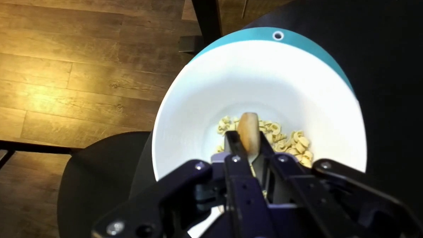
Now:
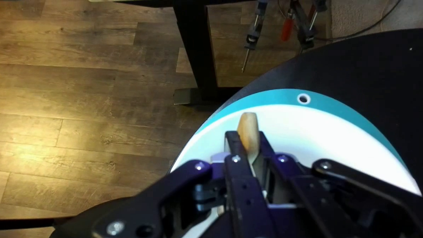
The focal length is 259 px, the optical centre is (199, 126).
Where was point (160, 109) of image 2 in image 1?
[165, 56]
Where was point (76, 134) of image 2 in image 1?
[86, 78]
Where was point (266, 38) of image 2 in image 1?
out of view
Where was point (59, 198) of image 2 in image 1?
[72, 136]
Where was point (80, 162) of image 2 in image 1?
[90, 104]
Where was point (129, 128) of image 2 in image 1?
[135, 74]
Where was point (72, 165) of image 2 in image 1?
[82, 106]
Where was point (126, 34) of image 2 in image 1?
out of view
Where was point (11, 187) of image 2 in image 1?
[29, 124]
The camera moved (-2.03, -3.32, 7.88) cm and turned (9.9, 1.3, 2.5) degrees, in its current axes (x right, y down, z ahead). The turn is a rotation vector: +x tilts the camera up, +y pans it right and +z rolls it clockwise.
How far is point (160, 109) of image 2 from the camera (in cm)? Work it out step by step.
Same point in image 1: (165, 56)
Lens distortion: small
Without the rotation = (165, 56) rotated by (-9.9, -1.3, -2.5) degrees = (158, 104)
Shift in y = 104 − 109 = -5 px, too small to triangulate
Depth ≈ 130.3 cm
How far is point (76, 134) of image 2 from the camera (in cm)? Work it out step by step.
Same point in image 1: (86, 78)
Lens distortion: small
Without the rotation = (86, 78) rotated by (-9.9, -1.3, -2.5) degrees = (80, 128)
Shift in y = 128 − 134 = -6 px, too small to triangulate
Depth ≈ 132.1 cm
